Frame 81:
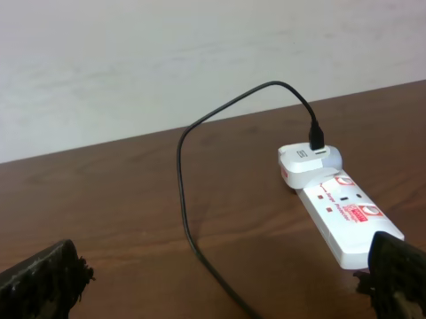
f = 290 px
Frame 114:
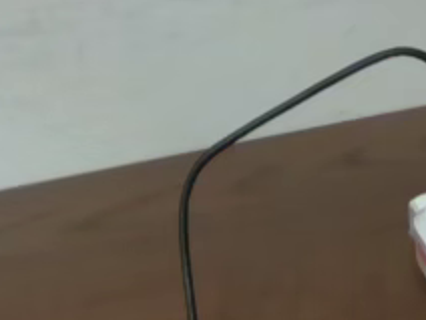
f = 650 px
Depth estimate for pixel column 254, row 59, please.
603 mm
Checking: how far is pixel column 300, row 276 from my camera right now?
418 mm
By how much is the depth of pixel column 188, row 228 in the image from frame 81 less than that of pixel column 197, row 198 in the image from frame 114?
204 mm
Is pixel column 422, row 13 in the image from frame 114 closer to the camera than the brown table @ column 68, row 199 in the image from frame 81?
no
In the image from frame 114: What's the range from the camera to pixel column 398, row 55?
607 mm
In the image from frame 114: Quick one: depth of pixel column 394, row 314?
364 mm
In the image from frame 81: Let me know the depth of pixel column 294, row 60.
584 mm
